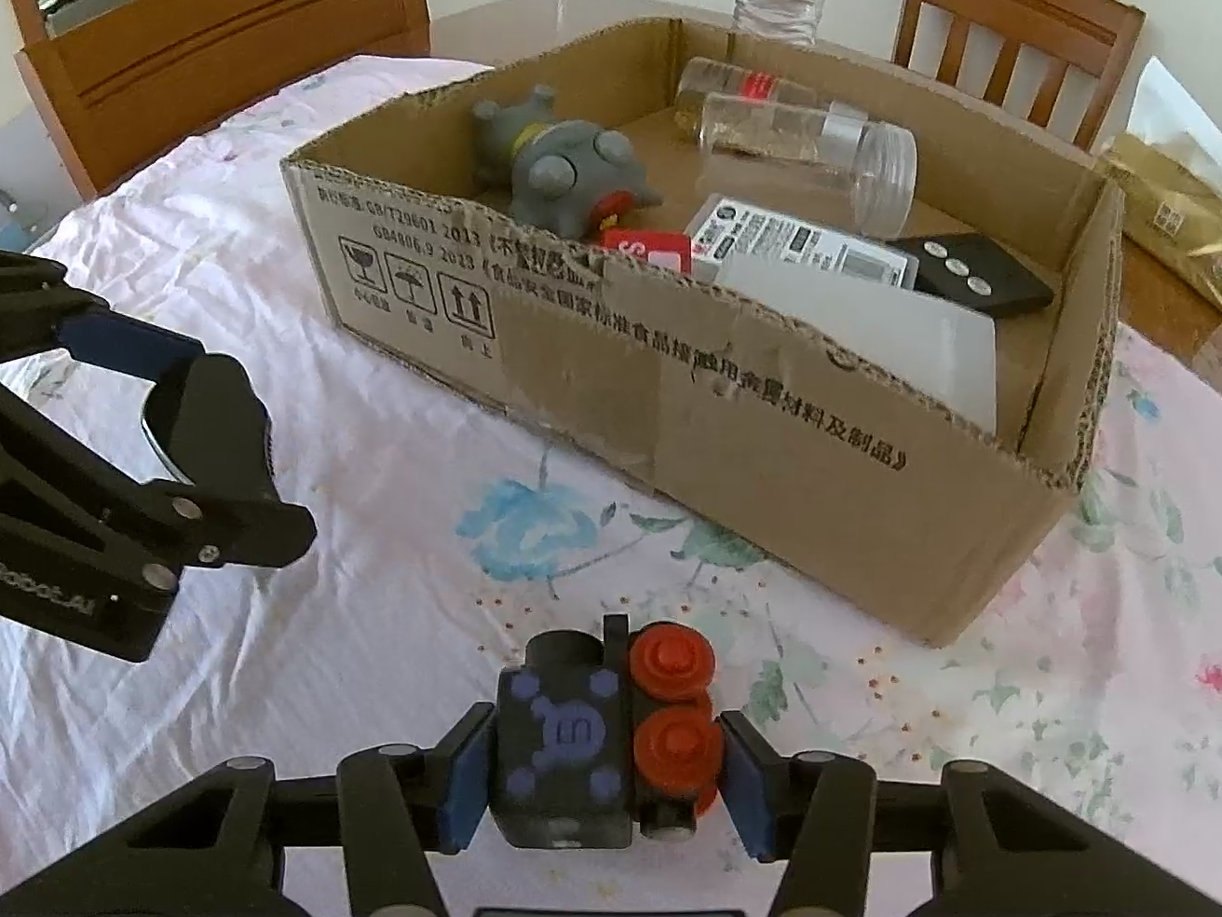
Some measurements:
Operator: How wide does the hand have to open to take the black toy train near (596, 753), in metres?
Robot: 0.042 m
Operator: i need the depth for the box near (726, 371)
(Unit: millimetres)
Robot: 150 mm
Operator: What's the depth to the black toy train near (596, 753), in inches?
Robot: 4.9 in
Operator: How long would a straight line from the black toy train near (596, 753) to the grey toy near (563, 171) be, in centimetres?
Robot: 19.8 cm
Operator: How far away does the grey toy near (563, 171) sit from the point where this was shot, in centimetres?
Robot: 21.8 cm
